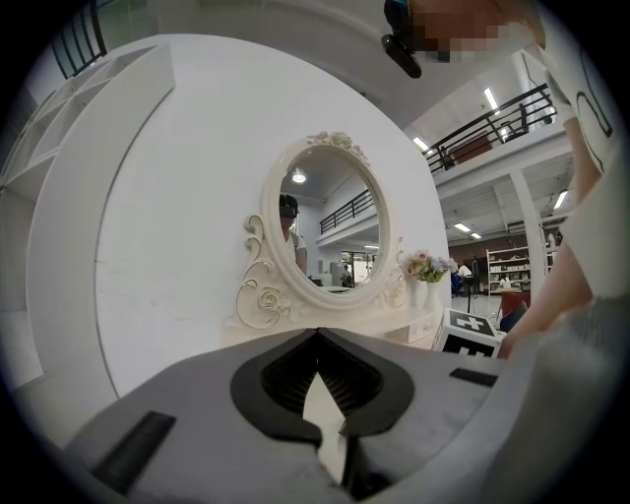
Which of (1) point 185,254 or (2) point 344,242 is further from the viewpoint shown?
(2) point 344,242

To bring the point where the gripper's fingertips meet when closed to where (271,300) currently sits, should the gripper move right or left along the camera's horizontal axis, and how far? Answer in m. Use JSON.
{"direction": "left", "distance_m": 0.123}

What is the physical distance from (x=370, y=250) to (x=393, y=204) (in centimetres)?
28.4

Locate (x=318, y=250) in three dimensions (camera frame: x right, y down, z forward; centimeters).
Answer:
(0.8, -0.9, 49.7)

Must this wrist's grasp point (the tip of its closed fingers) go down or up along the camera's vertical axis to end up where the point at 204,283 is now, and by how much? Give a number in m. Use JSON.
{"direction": "down", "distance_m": 0.029}

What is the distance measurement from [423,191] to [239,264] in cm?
119.2

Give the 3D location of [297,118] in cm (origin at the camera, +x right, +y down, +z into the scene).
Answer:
(-8.2, -60.7, 53.1)

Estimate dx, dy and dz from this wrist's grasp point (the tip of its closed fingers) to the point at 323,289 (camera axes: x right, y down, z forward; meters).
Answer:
(0.014, 0.058, 0.330)

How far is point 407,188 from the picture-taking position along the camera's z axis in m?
0.760

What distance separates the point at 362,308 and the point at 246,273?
40.2 cm

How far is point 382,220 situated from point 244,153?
617 mm

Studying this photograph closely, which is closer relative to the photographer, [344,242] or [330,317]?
[330,317]

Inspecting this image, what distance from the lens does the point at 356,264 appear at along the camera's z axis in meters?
0.554

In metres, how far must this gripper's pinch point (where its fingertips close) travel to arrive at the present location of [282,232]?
0.334

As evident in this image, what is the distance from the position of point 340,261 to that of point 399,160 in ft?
2.675

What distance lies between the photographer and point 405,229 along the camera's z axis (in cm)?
67.5

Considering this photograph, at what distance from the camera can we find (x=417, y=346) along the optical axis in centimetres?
40.0

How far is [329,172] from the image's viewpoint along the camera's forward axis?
56.9 centimetres

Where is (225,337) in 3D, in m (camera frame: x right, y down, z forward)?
(-0.233, 0.218, 0.320)

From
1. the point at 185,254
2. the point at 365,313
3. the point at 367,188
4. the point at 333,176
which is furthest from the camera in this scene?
the point at 367,188

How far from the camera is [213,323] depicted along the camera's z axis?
34.1cm

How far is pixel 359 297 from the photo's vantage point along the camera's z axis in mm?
485

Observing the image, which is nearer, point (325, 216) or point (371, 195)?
point (325, 216)

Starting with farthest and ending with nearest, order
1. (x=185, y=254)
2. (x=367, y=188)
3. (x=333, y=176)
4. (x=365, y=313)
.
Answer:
1. (x=367, y=188)
2. (x=333, y=176)
3. (x=365, y=313)
4. (x=185, y=254)

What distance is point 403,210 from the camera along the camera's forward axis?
696 millimetres

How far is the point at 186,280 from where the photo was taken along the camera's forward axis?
1.077ft

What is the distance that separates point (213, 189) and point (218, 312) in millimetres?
365
